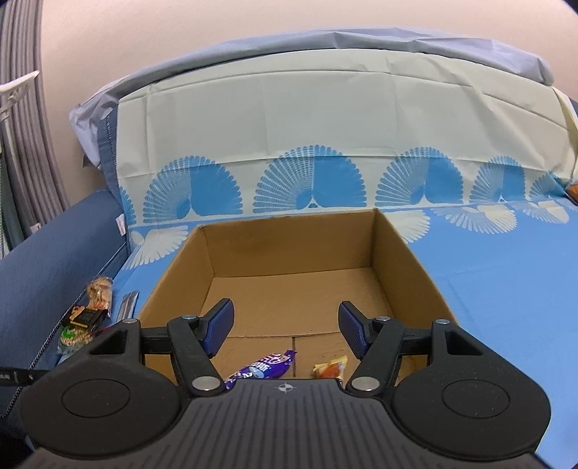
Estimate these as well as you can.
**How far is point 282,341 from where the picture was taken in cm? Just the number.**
32.0

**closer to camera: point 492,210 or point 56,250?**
point 56,250

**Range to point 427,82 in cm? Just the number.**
54.2

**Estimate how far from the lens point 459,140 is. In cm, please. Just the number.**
58.1

